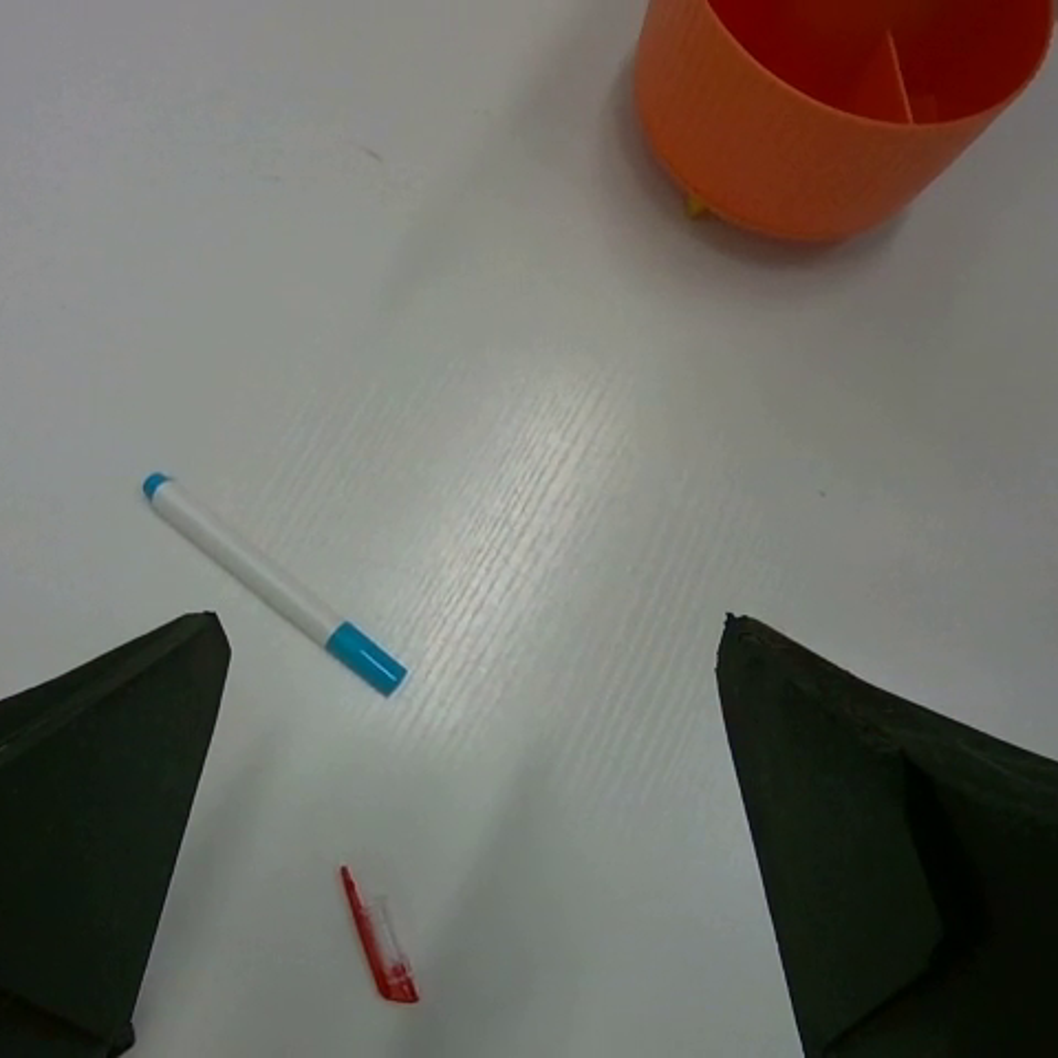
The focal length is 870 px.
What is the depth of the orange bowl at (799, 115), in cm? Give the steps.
Actual size ≈ 13.2 cm
Edges: (642, 120), (990, 120)
Size in pixels = 990 - 642 = 348 px
Distance from the camera = focal length * actual size / size in pixels = 870 * 13.2 / 348 = 33.0 cm
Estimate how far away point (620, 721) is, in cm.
33.2
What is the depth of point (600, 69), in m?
0.409
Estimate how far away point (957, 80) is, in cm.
36.7
